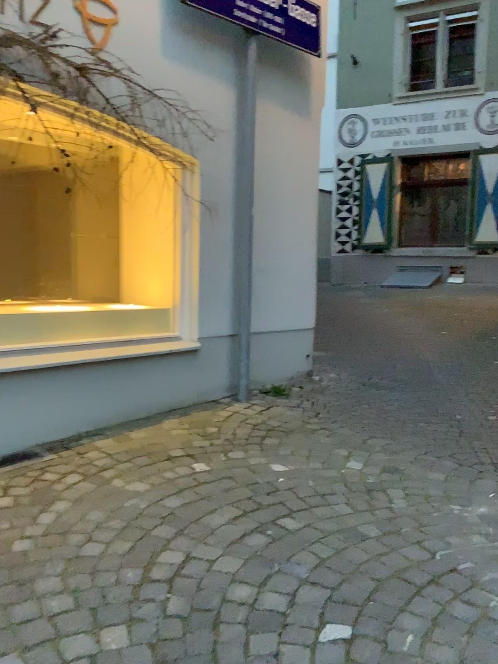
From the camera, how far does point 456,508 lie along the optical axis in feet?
9.19

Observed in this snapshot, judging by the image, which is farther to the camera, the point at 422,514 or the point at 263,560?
the point at 422,514

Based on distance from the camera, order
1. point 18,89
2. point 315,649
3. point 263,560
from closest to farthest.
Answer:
point 315,649
point 263,560
point 18,89

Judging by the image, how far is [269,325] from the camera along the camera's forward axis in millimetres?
4725

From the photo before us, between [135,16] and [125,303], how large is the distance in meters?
1.75

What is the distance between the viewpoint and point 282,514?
2672mm

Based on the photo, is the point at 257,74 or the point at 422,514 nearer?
the point at 422,514

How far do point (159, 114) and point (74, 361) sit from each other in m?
1.46

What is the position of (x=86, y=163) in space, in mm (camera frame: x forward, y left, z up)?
(3439, 856, 889)

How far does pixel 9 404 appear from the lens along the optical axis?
3.25 meters

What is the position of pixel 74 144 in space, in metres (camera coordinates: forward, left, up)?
(3.32, 0.89, 0.95)

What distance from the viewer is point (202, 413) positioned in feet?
13.0

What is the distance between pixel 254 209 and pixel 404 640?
3.15 metres

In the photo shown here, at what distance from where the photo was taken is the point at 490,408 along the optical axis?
4371 millimetres

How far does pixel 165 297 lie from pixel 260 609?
2675mm

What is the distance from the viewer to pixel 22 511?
259cm

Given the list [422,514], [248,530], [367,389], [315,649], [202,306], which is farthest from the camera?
[367,389]

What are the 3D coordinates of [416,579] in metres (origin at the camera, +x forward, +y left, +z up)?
(2.21, -0.57, -0.85)

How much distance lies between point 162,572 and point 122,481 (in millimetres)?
791

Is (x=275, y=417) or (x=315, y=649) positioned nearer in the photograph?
(x=315, y=649)

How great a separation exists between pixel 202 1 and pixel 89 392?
234 centimetres

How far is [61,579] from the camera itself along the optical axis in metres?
2.15

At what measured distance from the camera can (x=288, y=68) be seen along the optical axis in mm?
4672
